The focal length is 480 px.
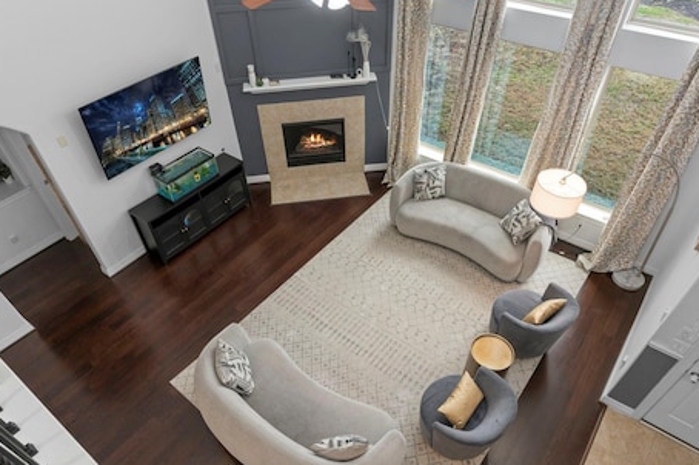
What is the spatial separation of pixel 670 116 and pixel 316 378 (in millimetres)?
4405

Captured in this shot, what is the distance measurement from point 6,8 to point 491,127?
549cm

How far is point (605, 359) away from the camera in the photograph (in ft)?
16.3

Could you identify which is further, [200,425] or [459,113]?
[459,113]

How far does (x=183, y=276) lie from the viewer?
605cm

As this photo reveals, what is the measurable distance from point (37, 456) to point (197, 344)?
13.2ft

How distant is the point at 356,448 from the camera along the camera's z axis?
3398 millimetres

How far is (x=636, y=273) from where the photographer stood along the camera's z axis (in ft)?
18.9

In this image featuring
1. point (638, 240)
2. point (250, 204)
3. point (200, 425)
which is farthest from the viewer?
point (250, 204)

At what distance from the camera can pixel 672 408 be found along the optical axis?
13.7ft

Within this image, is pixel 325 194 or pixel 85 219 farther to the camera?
pixel 325 194

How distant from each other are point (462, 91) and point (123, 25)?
158 inches

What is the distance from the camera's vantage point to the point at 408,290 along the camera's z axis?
18.9 ft

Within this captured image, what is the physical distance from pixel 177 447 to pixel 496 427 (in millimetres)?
2882

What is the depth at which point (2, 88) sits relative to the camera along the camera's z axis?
4.59 metres

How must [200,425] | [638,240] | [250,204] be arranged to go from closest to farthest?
1. [200,425]
2. [638,240]
3. [250,204]

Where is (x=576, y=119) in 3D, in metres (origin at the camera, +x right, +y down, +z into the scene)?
(2.53, -1.25, 5.44)

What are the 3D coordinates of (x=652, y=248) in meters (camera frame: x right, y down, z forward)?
(3.52, 0.20, 5.57)

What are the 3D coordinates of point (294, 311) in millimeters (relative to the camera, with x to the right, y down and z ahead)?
(-643, 940, 5547)

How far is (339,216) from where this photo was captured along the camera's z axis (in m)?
6.89

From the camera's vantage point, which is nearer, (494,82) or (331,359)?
(331,359)

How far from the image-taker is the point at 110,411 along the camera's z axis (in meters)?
4.62

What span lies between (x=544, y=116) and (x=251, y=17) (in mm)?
3790
